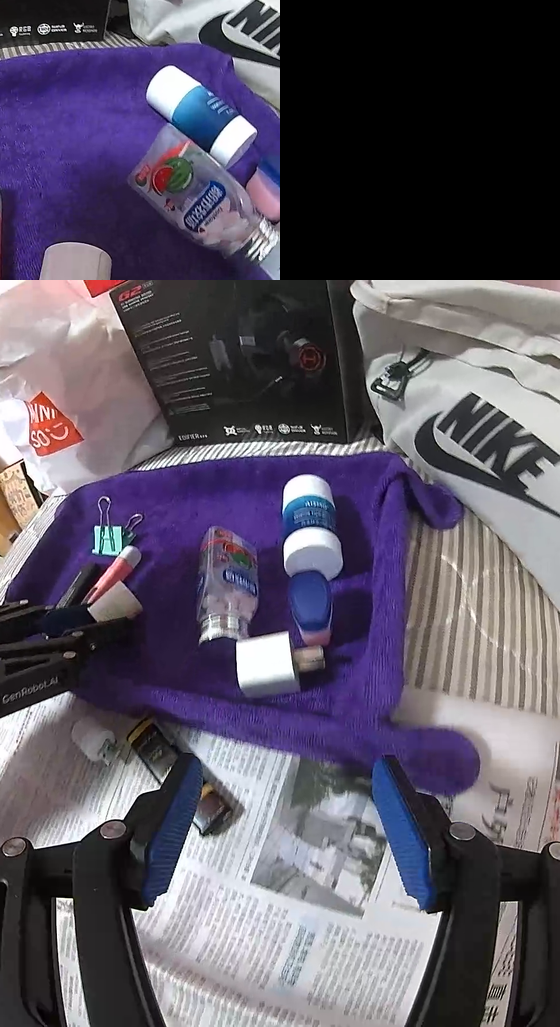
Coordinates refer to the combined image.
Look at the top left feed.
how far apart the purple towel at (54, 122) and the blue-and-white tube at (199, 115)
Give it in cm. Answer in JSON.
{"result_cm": 9.3}
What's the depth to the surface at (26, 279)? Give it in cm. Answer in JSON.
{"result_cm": 11.2}
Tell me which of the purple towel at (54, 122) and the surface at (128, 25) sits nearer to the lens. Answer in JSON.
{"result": "purple towel at (54, 122)"}
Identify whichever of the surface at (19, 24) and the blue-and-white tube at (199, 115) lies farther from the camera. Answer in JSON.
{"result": "surface at (19, 24)"}
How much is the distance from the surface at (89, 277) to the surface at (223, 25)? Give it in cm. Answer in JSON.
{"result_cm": 25.8}
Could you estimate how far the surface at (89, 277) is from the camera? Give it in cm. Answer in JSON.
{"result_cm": 9.8}
